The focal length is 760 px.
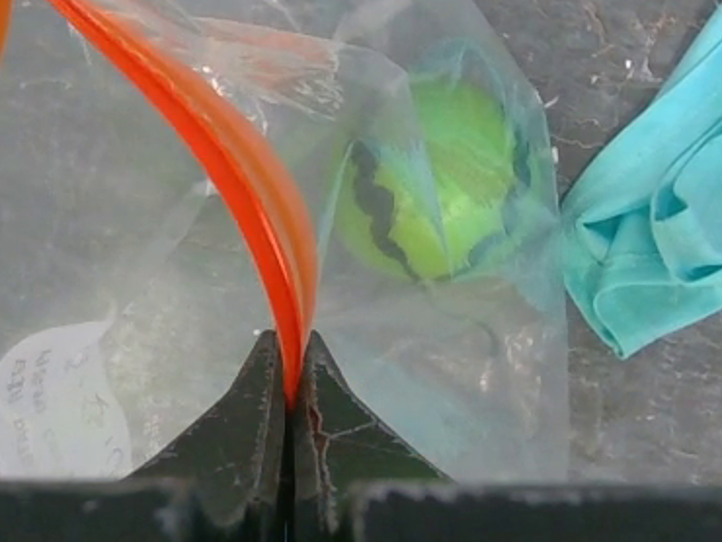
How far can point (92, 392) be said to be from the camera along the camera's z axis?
35.8 centimetres

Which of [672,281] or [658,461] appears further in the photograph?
[658,461]

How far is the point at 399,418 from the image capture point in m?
0.34

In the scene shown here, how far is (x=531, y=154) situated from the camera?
33.6 centimetres

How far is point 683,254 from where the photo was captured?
309 mm

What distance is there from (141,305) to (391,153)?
0.458ft

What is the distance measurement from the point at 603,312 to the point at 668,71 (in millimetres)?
110

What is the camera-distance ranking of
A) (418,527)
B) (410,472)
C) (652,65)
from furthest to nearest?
1. (652,65)
2. (410,472)
3. (418,527)

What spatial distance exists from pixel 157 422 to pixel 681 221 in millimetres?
245

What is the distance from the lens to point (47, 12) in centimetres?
34.9

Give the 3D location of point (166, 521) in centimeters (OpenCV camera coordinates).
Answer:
(-0.9, 1.1, 3.4)

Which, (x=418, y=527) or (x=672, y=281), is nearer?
(x=418, y=527)

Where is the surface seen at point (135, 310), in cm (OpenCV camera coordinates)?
(-10.7, 1.9, 35.6)

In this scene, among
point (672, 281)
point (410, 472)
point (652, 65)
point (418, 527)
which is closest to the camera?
point (418, 527)

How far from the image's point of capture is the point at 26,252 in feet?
1.17

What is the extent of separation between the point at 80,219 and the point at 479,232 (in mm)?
185

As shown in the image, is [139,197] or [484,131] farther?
[139,197]

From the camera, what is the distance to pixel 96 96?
35.0 centimetres

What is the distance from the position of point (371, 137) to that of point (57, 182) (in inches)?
6.14

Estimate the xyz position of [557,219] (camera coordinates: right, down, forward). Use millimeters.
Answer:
(85, -23, 339)

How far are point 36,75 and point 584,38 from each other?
0.25 m

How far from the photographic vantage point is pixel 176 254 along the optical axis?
353 millimetres

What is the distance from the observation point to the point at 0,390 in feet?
1.18
